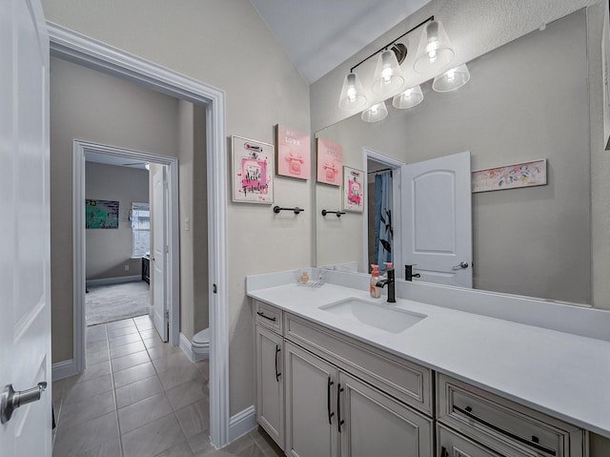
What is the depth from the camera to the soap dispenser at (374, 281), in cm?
149.1
